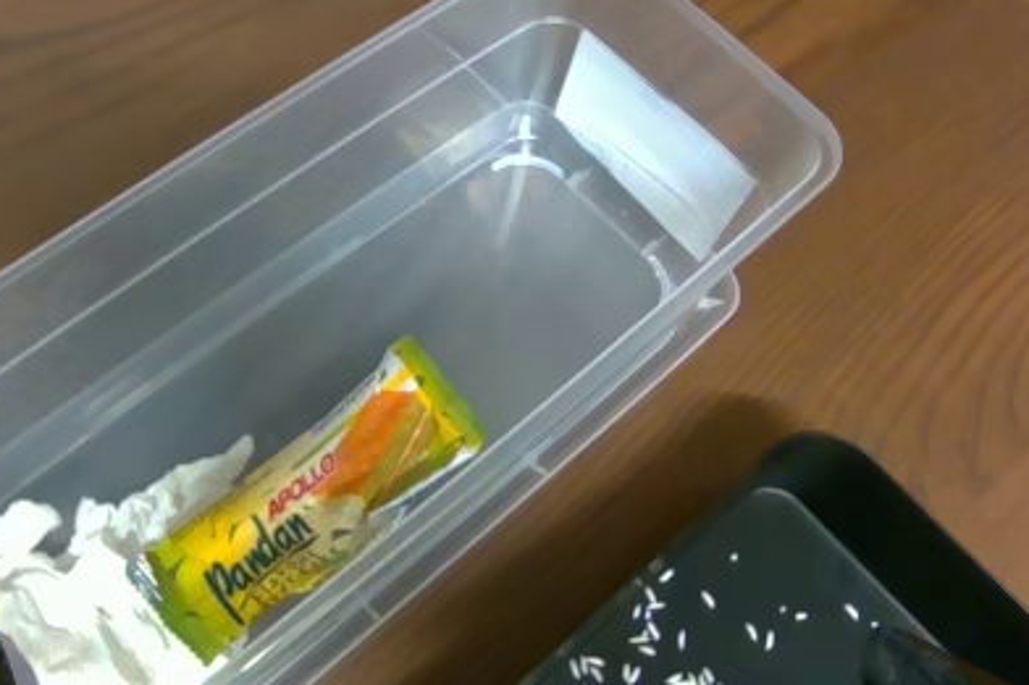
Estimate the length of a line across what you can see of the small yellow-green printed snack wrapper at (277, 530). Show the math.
Actual size ≈ 13.3 cm
Endpoints: (166, 623), (451, 386)
Apparent size = √((451 − 166)² + (623 − 386)²) = 371 px
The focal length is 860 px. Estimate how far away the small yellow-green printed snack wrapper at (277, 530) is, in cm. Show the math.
Distance = focal length × actual size ÷ apparent size = 860 × 13.3 ÷ 371 = 30.8 cm
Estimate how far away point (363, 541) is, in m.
0.302
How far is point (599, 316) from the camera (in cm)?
36.2
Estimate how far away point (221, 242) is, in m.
0.301
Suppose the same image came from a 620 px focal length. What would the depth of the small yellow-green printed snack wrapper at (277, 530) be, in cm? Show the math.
Distance = focal length × actual size ÷ apparent size = 620 × 13.3 ÷ 371 = 22.2 cm
